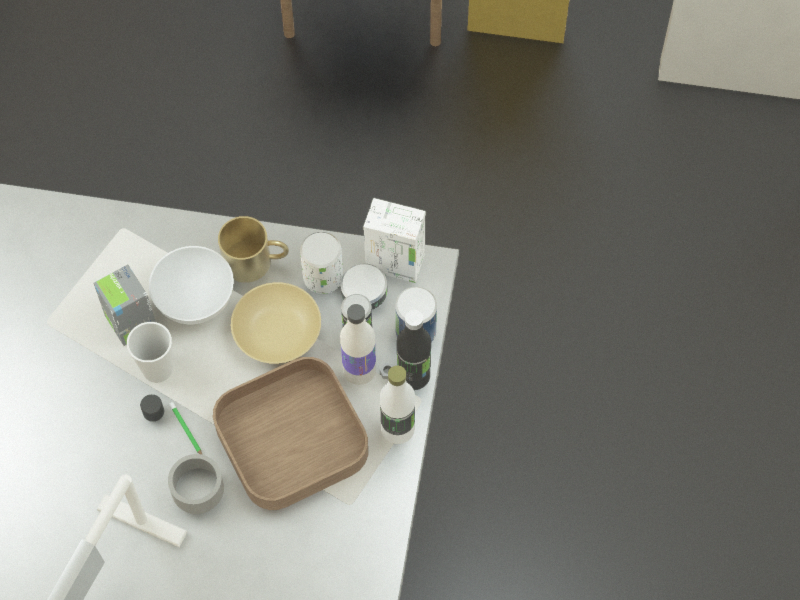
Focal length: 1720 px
3D dist the bowl seen at (275, 322) to the bottle seen at (358, 347) = 0.24 meters
depth of the mug seen at (247, 248) = 3.19 meters
distance the mug seen at (247, 248) to the point at (278, 351) = 0.22 meters
